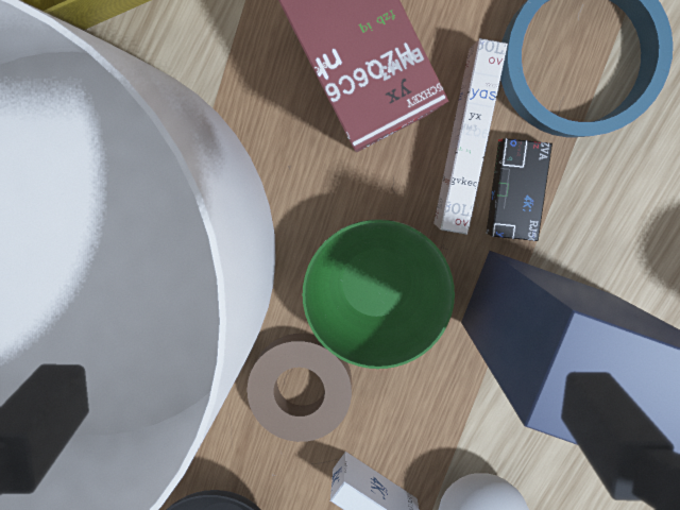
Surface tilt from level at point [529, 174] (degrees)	0
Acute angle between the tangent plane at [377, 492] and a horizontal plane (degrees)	90
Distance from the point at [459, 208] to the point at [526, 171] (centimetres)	4.8
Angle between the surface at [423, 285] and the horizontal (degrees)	43
